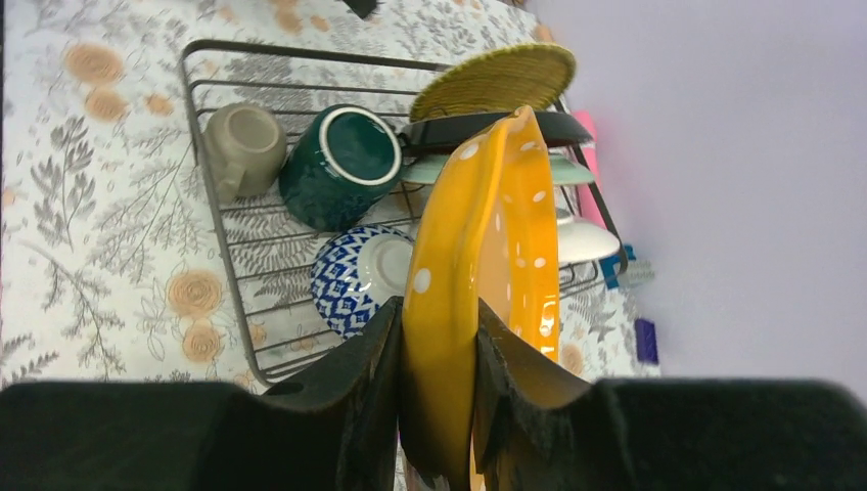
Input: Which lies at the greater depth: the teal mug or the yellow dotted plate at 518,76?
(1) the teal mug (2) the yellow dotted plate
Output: 2
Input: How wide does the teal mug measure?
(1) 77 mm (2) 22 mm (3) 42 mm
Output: 1
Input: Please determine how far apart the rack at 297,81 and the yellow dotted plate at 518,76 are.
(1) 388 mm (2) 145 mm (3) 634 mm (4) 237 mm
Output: 4
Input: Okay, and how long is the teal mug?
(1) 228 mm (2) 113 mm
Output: 2
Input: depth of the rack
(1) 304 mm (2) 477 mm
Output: 2
